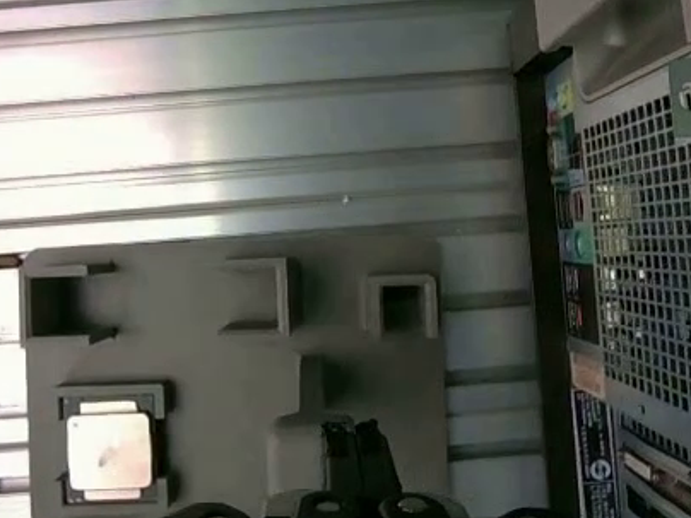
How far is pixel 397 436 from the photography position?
0.357 meters

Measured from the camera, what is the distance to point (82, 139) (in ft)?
1.155

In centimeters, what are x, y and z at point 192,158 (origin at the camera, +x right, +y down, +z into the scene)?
(-8.1, -5.4, 35.4)

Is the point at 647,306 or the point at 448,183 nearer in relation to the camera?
the point at 647,306

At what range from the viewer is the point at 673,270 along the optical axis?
242 millimetres

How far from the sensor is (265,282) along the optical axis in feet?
1.152

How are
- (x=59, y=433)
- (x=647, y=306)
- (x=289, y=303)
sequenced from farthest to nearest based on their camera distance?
(x=59, y=433) → (x=289, y=303) → (x=647, y=306)

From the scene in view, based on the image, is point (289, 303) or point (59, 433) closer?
point (289, 303)

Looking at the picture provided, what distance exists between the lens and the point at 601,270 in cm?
30.1

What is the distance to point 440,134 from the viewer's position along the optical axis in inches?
14.14

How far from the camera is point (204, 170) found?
355 millimetres

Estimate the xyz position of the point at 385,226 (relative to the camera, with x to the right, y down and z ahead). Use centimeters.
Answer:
(2.1, -1.7, 36.0)

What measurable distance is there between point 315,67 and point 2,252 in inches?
7.65

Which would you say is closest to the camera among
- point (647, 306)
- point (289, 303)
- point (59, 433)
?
point (647, 306)

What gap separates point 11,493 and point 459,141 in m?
0.303

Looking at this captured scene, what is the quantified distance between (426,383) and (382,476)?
223 millimetres

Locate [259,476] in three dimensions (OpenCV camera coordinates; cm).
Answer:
(-4.5, 11.3, 35.5)

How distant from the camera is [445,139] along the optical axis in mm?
359

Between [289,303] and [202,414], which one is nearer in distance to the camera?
[289,303]

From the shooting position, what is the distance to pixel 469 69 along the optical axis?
1.177ft

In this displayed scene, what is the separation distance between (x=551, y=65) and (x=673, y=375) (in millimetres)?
156

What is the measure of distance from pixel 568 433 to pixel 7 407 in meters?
0.293

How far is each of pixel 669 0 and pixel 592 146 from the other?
88mm
